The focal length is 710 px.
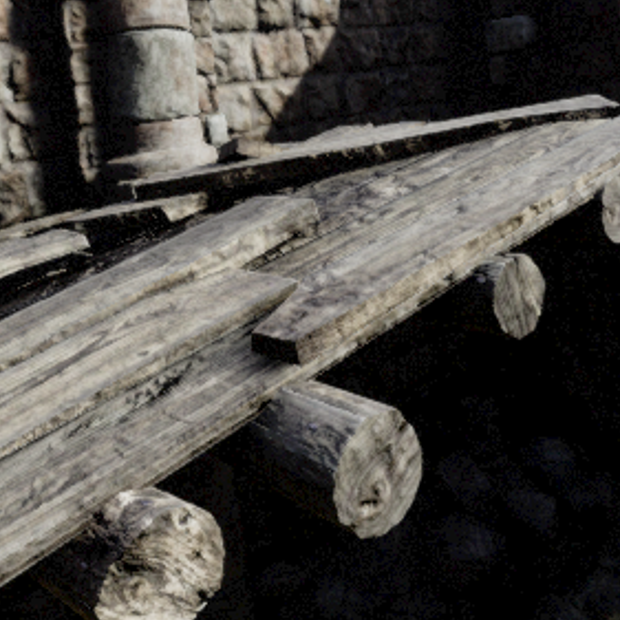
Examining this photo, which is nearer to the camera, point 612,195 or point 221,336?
point 221,336

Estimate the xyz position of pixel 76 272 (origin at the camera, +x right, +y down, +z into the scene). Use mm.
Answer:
(-1231, -230, 3874)

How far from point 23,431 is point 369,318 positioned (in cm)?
103

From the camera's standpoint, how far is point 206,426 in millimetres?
1921

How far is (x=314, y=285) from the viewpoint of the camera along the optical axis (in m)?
2.51

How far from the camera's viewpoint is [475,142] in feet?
14.3

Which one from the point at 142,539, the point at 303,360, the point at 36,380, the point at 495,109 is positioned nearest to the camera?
the point at 142,539

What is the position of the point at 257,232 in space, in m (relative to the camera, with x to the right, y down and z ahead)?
(-0.22, -0.35, 3.09)

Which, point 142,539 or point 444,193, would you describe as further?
point 444,193

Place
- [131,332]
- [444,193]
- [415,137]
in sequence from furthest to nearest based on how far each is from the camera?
1. [415,137]
2. [444,193]
3. [131,332]

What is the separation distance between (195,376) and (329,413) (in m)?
0.55

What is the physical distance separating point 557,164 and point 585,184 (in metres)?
0.31

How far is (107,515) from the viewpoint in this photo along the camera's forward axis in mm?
1732

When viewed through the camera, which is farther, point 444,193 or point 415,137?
point 415,137

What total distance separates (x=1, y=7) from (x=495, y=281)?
4.74 m

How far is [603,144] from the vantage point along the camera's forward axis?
3314 millimetres

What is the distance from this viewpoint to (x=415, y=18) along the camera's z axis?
7900mm

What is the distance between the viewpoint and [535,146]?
3.81m

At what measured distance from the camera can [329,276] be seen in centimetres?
256

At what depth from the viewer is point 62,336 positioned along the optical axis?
8.71 feet

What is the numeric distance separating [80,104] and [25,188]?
79cm

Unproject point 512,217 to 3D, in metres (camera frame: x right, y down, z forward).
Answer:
(0.78, -0.36, 2.62)

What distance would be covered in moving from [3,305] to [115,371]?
1591 millimetres
